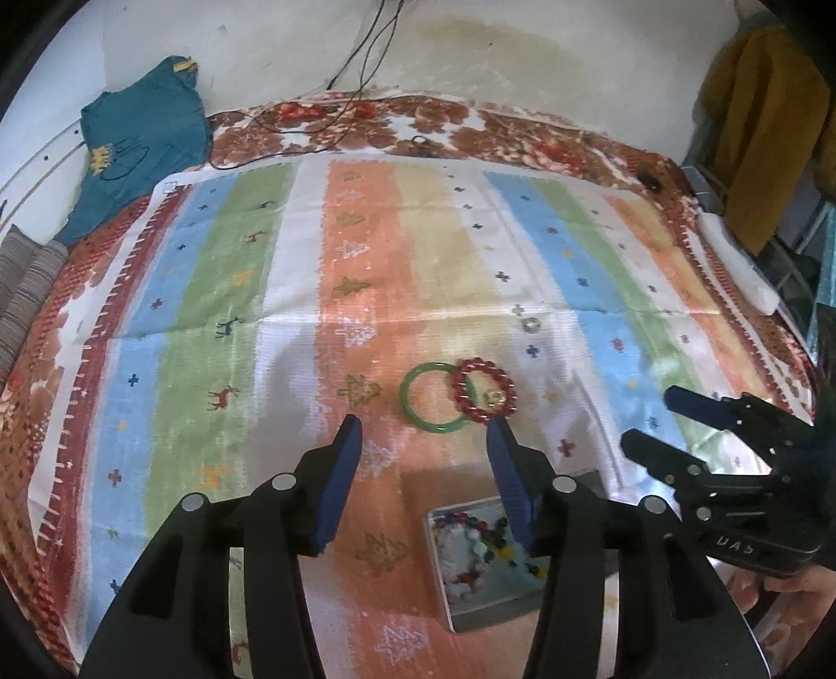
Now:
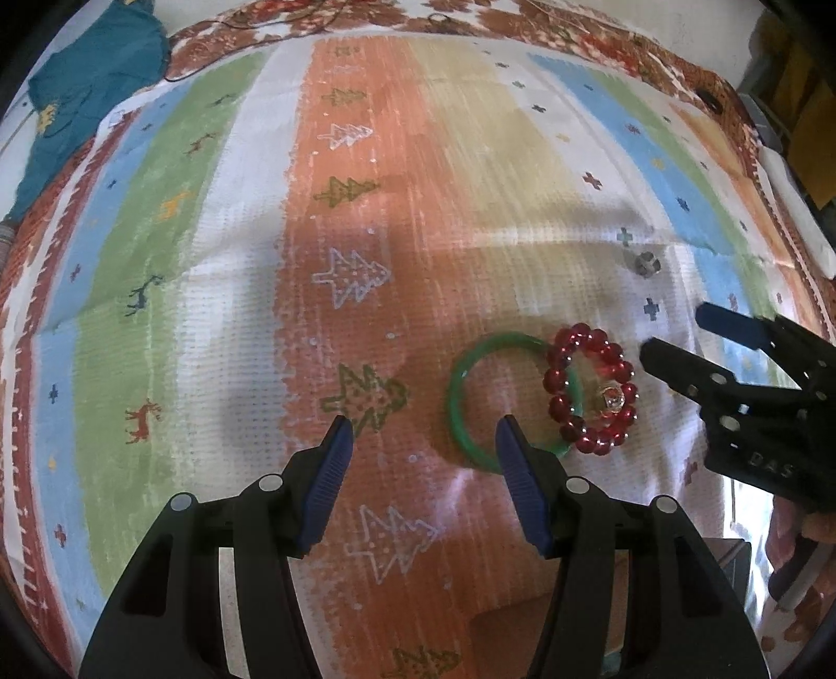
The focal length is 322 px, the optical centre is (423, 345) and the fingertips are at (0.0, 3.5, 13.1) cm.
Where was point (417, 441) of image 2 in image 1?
[385, 410]
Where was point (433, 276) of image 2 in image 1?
[397, 334]
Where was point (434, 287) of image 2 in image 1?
[398, 339]
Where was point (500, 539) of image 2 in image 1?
[431, 467]
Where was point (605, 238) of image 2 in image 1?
[503, 312]
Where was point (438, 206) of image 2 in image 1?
[403, 297]
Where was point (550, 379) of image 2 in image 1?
[459, 386]
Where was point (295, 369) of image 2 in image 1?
[325, 374]
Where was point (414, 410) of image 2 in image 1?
[384, 396]
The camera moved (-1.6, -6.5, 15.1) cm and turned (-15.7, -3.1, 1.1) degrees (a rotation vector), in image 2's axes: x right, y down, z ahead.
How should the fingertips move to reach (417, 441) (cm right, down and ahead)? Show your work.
In image 1: (385, 410)
Lens distortion: small
Corrected for the turn = (385, 410) rotated by (15.7, 3.1, -1.1) degrees = (404, 321)
Parallax in y = 321 - 441 = -120 px
Pixels from centre = 321 - 345 = -24 px
Depth = (focal length · move down - pixels from centre · move ahead) / parallax = (322 · (-6.5) - (-24) · 15.1) / (-120) = (-2093 - (-362.4)) / (-120) = -1730.6 / (-120) = 14.4 cm
Right of the camera ≈ -0.3 cm
Down from the camera ≈ 4.5 cm
From the fingertips = (right, down, depth) - fingertips = (-0.3, 4.5, 14.4) - (0.0, 3.5, 13.1) = (-0.3, 1.0, 1.3) cm
Between the fingers? maybe
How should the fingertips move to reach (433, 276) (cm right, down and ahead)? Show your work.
In image 1: (397, 334)
Lens distortion: small
Corrected for the turn = (397, 334) rotated by (15.7, 3.1, -1.1) degrees = (413, 243)
Parallax in y = 243 - 276 = -33 px
Pixels from centre = 243 - 345 = -102 px
Depth = (focal length · move down - pixels from centre · move ahead) / parallax = (322 · (-6.5) - (-102) · 15.1) / (-33) = (-2093 - (-1540.2)) / (-33) = -552.8 / (-33) = 16.8 cm
Right of the camera = (x - centre x) · depth / focal length = (433 - 423) · 16.8 / 322 = 0.5 cm
Down from the camera = (y - centre y) · depth / focal length = (276 - 345) · 16.8 / 322 = -3.6 cm
From the fingertips = (right, down, depth) - fingertips = (0.5, -3.6, 16.8) - (0.0, 3.5, 13.1) = (0.5, -7.1, 3.7) cm
Between the fingers? no
